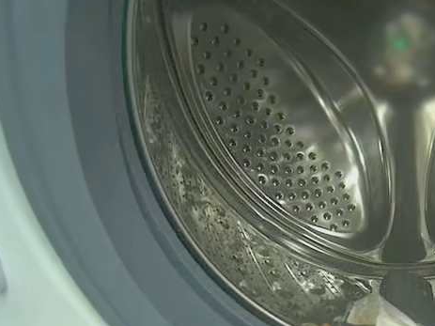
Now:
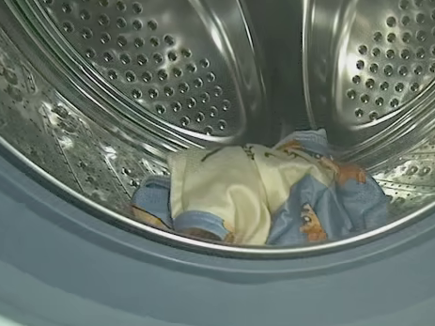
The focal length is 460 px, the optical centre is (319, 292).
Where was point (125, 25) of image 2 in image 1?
[278, 143]
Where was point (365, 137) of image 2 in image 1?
out of view
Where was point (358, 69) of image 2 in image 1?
out of view
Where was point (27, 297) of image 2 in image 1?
out of view
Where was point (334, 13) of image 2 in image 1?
out of view
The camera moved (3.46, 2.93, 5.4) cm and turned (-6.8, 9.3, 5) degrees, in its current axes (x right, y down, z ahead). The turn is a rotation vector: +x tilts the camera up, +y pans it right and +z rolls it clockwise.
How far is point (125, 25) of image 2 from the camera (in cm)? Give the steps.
Same point in image 1: (278, 143)
Lens distortion: too large to triangulate
Depth: about 40.5 cm
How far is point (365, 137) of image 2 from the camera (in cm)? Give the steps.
Same point in image 1: out of view, so can't triangulate
Depth: about 47.2 cm
